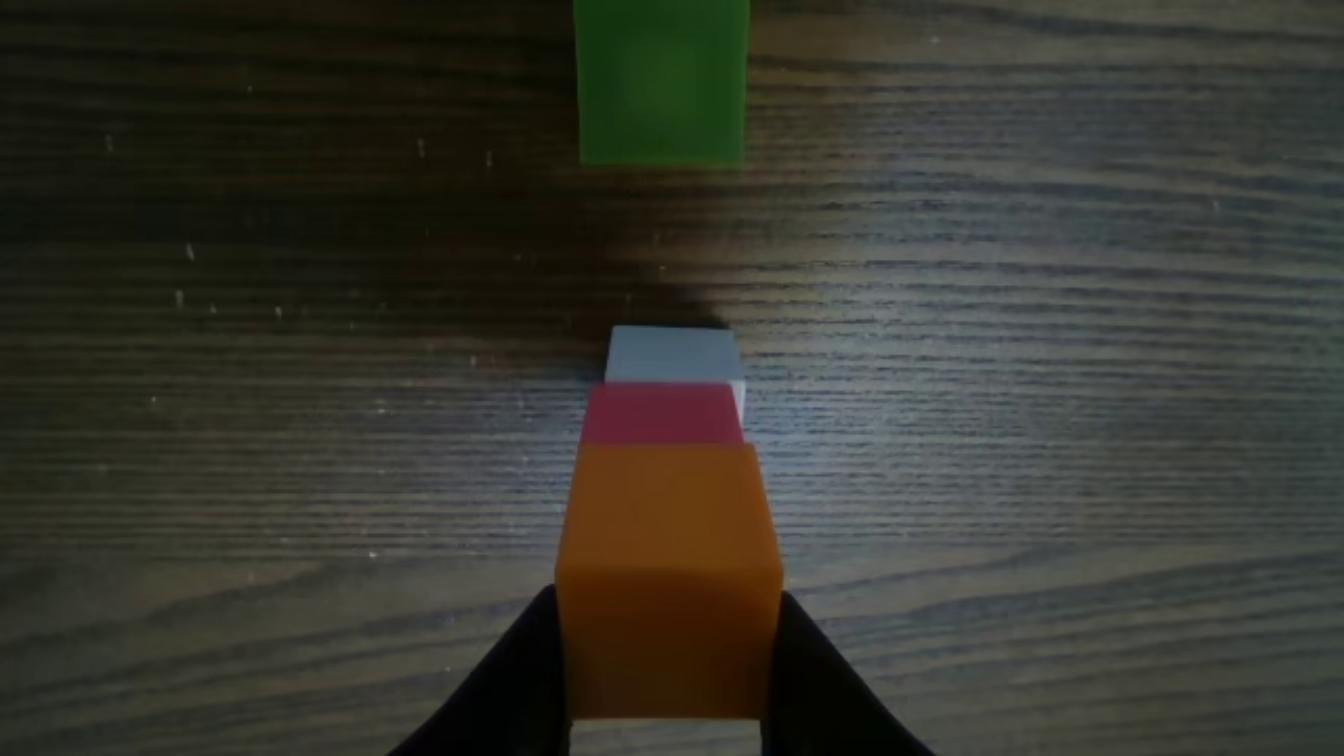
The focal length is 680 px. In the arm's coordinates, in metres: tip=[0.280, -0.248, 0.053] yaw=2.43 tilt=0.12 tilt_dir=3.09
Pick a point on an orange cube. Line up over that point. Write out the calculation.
Orange cube: at (668, 555)
Going straight down, the gripper lands at: (658, 631)
Error right in the picture: about 0.000 m
Error up in the picture: about 0.020 m
Picture right, in the arm's axes = (cos(yaw), sin(yaw)) = (cos(2.43), sin(2.43)) = (-0.757, 0.653)
Picture up, in the arm's axes = (-sin(yaw), cos(yaw)) = (-0.653, -0.757)
Move = error right * picture right + error up * picture up = 0.000 * (-0.757, 0.653) + 0.020 * (-0.653, -0.757) = (-0.013, -0.015) m
Target = tip + move = (0.280, -0.248) + (-0.013, -0.015) = (0.267, -0.263) m
Length of the move = sqrt((-0.013)^2 + (-0.015)^2) = 0.01985 m
Lined up before moving (within 0.02 m)? 0.01985 < 0.02, so yes
